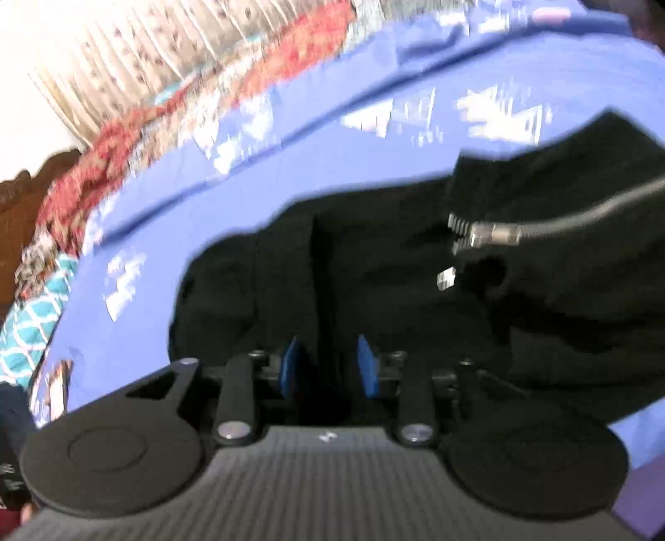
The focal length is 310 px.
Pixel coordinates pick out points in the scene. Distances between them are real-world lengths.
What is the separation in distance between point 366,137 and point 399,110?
0.068 m

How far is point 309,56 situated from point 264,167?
289 mm

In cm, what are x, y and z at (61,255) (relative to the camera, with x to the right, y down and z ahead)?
(-85.8, -3.1, 73.1)

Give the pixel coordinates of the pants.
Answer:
(333, 271)

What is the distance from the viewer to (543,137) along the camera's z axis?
8.61 inches

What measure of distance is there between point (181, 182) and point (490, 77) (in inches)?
23.67

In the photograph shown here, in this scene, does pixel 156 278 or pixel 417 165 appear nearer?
pixel 417 165

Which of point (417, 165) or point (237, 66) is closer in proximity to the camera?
point (417, 165)

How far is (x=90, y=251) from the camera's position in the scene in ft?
2.394

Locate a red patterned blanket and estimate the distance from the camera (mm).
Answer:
(104, 167), 839 mm

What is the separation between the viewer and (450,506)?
3.5cm

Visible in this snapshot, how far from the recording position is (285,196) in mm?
374

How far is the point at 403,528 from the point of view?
0.032 metres

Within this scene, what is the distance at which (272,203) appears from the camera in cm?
37.9

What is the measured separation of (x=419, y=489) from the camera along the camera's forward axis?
4.1 cm

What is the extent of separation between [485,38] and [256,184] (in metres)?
0.474

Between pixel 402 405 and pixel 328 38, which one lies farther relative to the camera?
pixel 328 38

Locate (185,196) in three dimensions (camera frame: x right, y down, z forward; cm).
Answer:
(-29.0, -14.1, 57.9)

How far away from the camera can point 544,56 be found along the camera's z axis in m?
0.298
